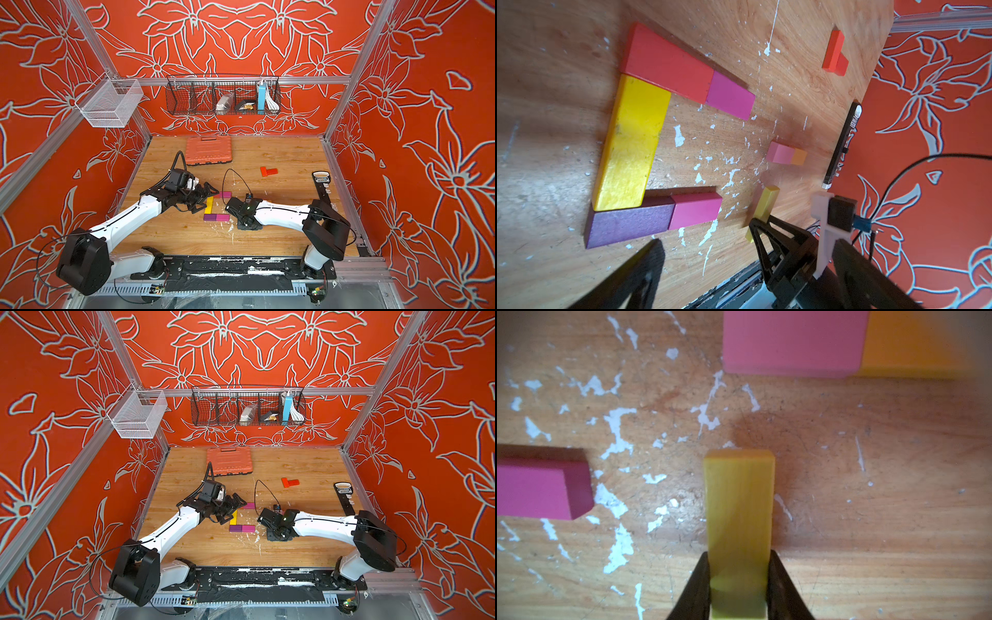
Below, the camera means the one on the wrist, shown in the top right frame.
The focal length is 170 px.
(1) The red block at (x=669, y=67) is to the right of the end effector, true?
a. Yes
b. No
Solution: b.
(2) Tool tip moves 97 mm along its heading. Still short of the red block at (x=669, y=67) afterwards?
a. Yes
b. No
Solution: b.
